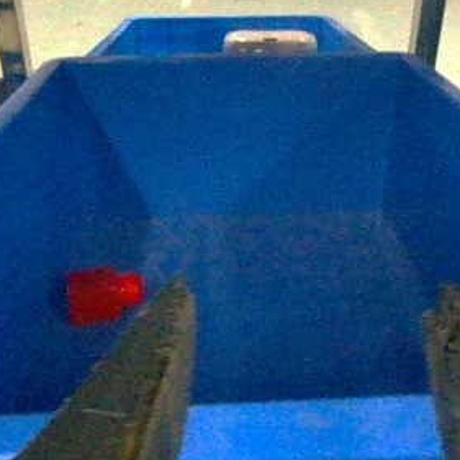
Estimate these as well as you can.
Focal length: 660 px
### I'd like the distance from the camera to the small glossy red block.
The small glossy red block sits about 20.3 inches away.

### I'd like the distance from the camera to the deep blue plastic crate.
The deep blue plastic crate sits about 7.3 inches away.

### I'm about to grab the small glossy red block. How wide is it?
Probably around 1.7 inches.

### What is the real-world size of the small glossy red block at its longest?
Roughly 2.4 inches.

